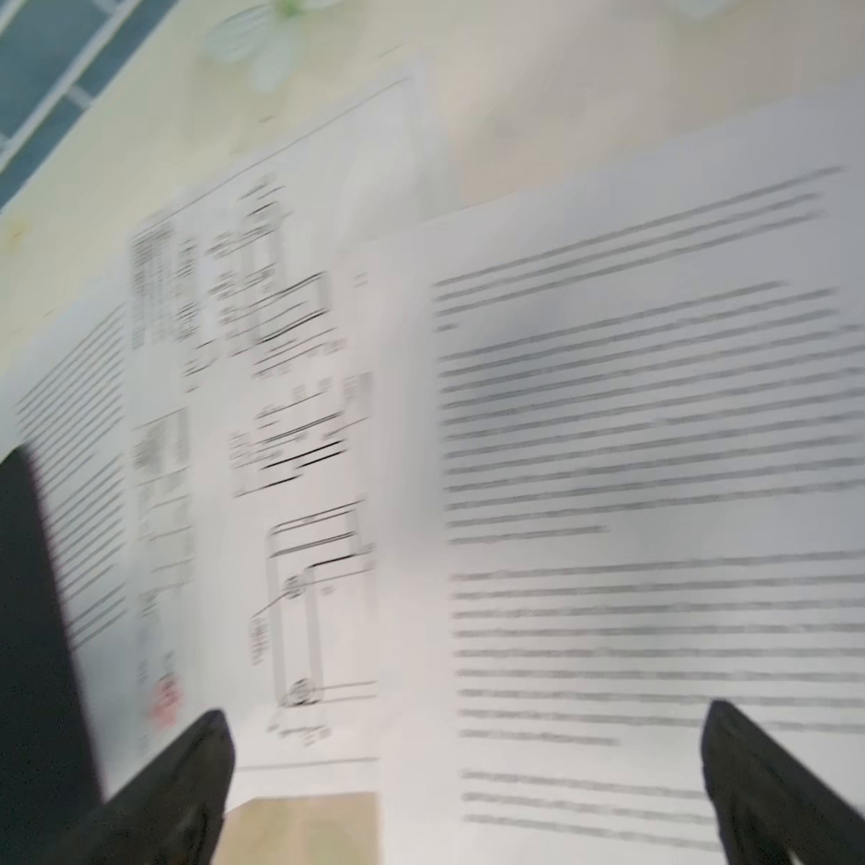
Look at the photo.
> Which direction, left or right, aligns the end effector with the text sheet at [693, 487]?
Right
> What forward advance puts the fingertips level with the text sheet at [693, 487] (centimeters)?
7.7 cm
